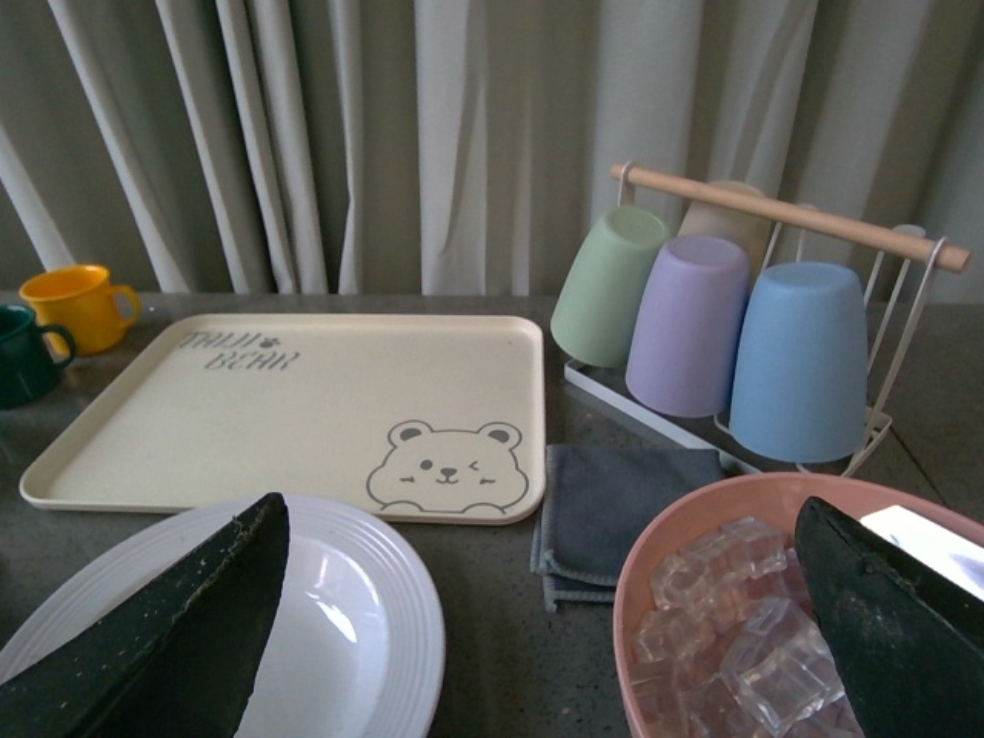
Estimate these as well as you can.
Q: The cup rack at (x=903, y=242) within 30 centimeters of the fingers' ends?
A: nope
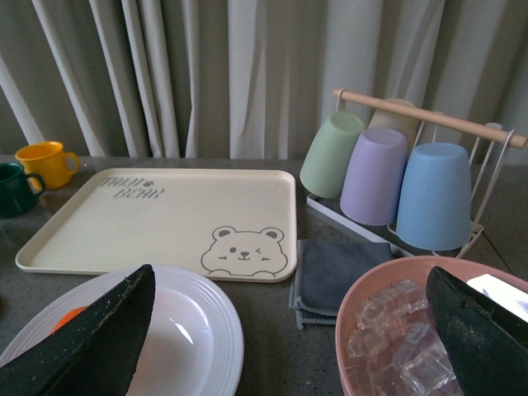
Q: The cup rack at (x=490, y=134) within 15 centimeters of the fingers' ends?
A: nope
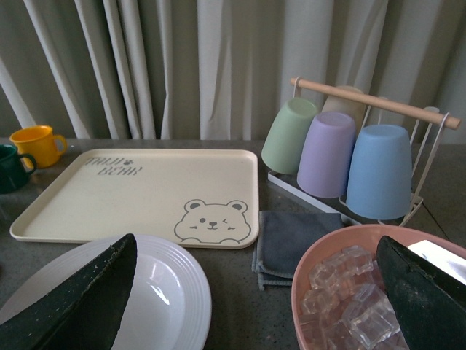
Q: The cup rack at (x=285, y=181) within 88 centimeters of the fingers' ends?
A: yep
